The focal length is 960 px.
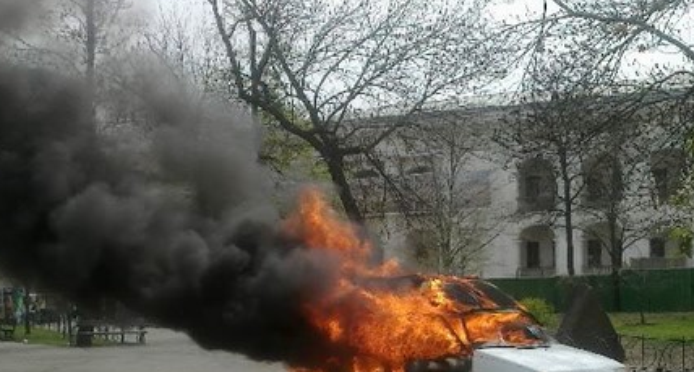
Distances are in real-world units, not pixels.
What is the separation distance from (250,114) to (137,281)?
25.5 feet

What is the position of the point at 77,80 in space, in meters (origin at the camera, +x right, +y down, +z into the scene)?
(-4.44, -1.73, 15.93)

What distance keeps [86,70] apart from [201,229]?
5451mm

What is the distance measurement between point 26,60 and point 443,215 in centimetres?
2257

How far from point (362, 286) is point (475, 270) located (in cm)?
4228

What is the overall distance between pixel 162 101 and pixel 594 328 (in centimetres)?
925

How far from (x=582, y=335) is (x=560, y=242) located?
4238 cm

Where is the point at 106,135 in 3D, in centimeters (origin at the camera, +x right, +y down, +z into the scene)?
(-382, -80, 1534)

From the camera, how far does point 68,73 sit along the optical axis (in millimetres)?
16265

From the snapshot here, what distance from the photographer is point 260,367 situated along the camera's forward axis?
19.4 meters

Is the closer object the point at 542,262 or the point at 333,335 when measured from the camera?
the point at 333,335

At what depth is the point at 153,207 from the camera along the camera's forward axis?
1420 cm

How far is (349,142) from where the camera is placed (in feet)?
75.5

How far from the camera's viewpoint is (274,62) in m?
22.0

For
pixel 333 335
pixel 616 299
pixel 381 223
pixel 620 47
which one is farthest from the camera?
pixel 616 299

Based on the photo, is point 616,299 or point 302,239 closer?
point 302,239

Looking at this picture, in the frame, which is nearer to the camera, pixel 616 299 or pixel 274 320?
pixel 274 320

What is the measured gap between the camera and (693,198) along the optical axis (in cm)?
3289

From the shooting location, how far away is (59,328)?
38.1m

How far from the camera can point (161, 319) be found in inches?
559

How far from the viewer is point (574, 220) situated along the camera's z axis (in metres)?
53.9

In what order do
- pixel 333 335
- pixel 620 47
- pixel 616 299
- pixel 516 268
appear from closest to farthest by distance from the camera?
pixel 333 335 → pixel 620 47 → pixel 616 299 → pixel 516 268

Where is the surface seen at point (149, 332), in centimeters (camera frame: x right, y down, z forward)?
(-766, 567, 3750)
